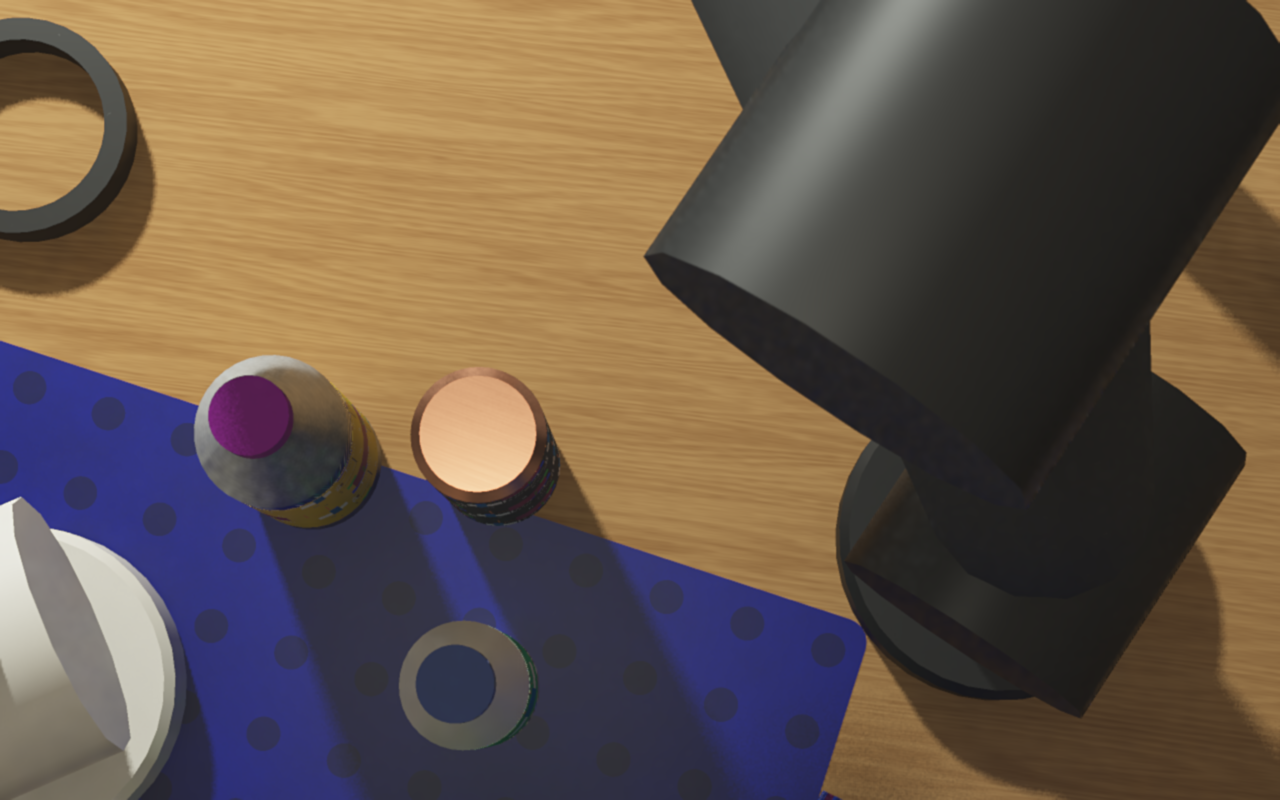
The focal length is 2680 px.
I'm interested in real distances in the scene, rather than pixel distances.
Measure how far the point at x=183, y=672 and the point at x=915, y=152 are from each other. 65.7 cm
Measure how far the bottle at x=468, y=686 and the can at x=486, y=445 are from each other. 9.3 cm
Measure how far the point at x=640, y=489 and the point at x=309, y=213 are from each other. 19.0 cm
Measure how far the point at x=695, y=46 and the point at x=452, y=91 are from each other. 11.0 cm
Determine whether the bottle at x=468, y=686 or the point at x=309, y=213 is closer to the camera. the bottle at x=468, y=686
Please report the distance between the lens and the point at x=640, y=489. 116.7 cm
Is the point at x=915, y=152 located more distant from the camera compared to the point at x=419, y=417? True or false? false
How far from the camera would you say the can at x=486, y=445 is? 103.5 cm
